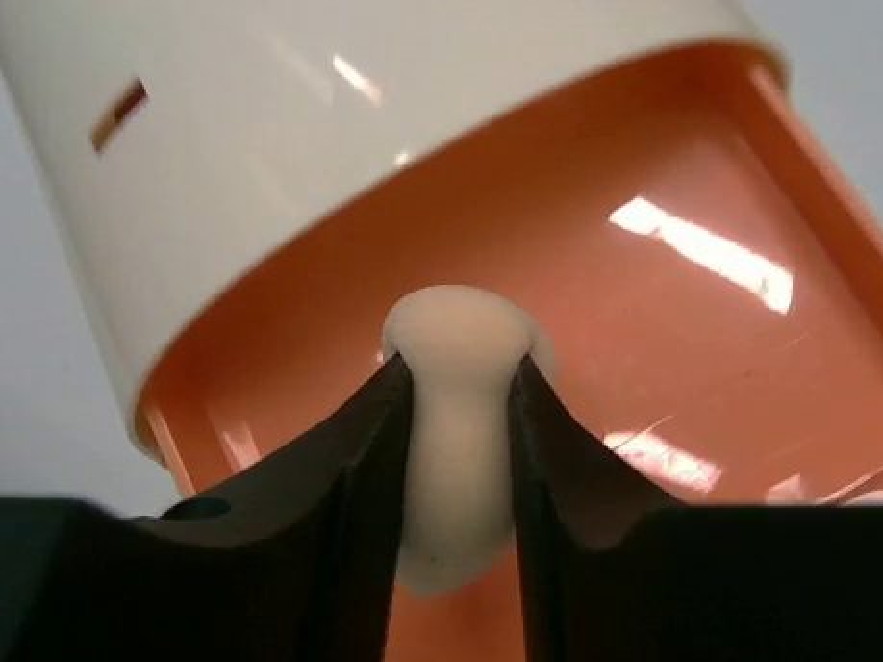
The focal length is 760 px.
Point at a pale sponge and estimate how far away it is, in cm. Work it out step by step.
Position in the image: (464, 339)
Edges: (463, 287), (483, 571)
Apparent span = √((483 - 463)² + (571 - 287)²) = 285 px
True span ≈ 5.6 cm
Distance = focal length × true span / apparent span = 760 × 5.6 / 285 = 14.9 cm
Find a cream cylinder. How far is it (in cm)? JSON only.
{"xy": [247, 12], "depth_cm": 17.0}
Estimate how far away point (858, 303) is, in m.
0.207
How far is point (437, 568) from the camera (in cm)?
13.9
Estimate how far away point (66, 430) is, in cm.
41.5
